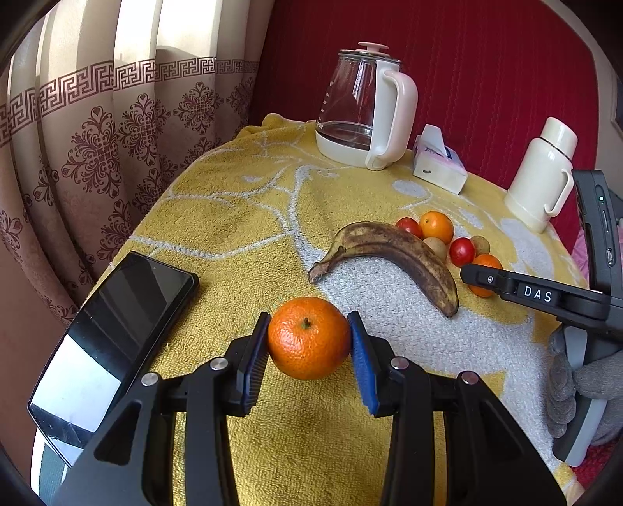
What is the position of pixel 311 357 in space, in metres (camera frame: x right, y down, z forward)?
(0.001, 0.041, 0.091)

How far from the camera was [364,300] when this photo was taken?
170 millimetres

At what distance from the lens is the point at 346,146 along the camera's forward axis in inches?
13.02

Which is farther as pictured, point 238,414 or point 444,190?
point 444,190

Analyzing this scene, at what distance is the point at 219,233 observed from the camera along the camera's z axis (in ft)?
0.658

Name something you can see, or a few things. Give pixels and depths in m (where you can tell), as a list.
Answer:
- cream flask (543, 175)
- orange (308, 338): 0.093 m
- glass kettle (362, 109)
- yellow towel (234, 218): 0.218 m
- tissue pack (438, 162): 0.326 m
- banana (393, 253): 0.190 m

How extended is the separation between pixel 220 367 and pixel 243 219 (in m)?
0.168

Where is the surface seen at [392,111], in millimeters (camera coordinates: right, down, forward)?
(107, -187, 256)

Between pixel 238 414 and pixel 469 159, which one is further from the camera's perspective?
pixel 469 159

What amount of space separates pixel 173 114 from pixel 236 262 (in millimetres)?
550

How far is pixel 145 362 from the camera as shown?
0.332ft

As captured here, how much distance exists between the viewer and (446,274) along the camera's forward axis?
0.167 metres

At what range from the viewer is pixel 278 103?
823 millimetres

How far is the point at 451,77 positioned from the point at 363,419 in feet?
3.410

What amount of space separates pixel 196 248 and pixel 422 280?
18.5cm

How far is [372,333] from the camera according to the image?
5.92 inches

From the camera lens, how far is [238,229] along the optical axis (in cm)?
21.0

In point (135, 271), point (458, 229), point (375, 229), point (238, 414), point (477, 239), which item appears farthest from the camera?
point (458, 229)
